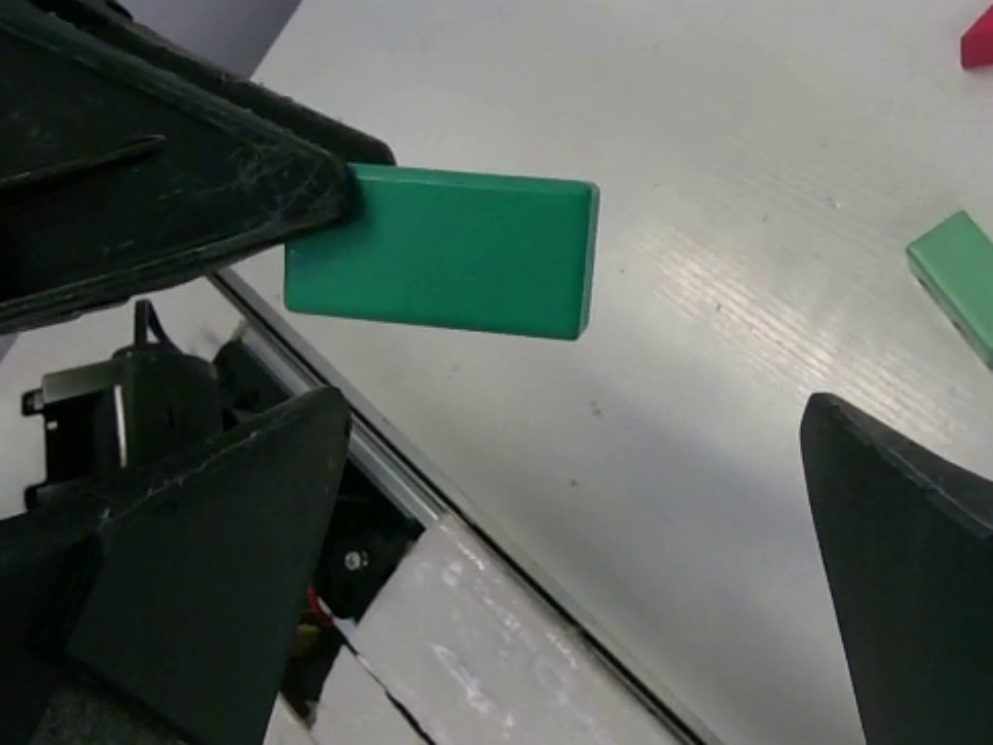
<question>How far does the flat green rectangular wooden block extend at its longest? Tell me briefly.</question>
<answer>5.6 centimetres end to end.</answer>
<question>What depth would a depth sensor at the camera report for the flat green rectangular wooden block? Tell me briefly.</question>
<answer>Maybe 15.3 centimetres.</answer>
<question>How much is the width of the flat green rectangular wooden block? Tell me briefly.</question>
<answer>Somewhere near 3.0 centimetres.</answer>
